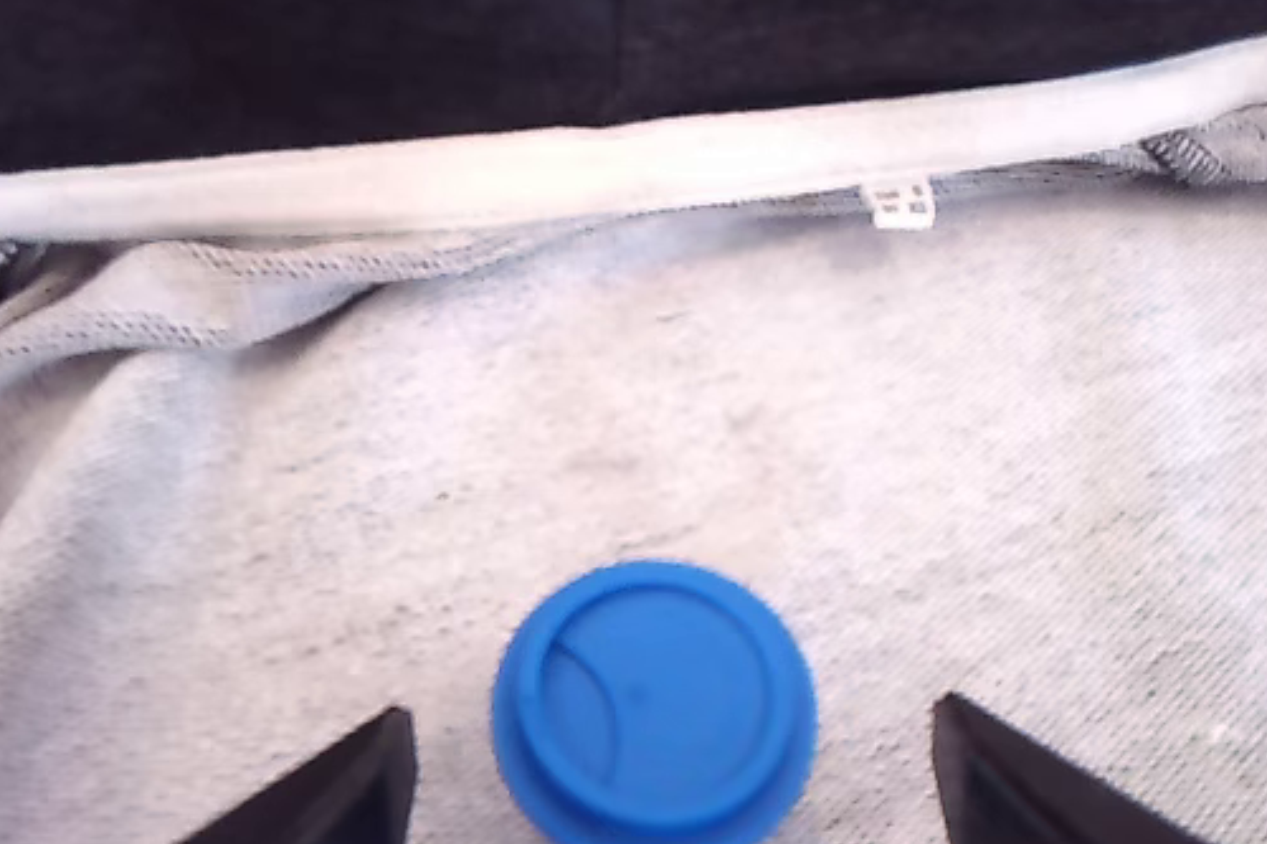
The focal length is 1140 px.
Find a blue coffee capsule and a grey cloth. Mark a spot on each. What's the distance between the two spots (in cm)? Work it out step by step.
Blue coffee capsule: pixel (657, 723), depth ≈ 12.9 cm
Grey cloth: pixel (1073, 472), depth ≈ 19.6 cm
Difference across the image ≈ 7.8 cm
Depth difference = 19.6 - 12.9 = 6.7 cm
Total distance = √(difference across the image² + depth difference²) = √(7.8² + 6.7²) = 10.3 cm
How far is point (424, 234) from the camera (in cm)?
19.2
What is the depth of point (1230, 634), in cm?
17.9
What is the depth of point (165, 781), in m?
0.161
